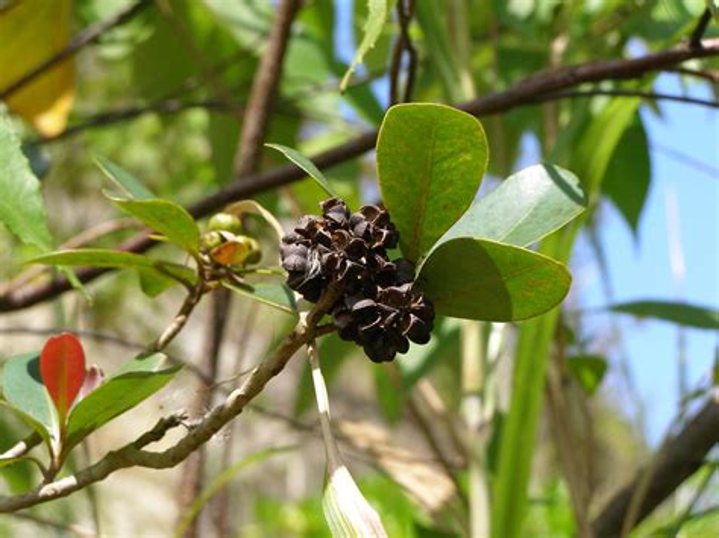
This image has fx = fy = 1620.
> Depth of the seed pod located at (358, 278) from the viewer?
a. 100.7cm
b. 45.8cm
b.
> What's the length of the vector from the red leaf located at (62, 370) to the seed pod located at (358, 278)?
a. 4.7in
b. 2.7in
a.
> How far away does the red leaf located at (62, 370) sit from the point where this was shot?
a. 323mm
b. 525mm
b.
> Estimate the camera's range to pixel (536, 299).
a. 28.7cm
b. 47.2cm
b.
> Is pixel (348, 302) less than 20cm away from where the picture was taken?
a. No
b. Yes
a.
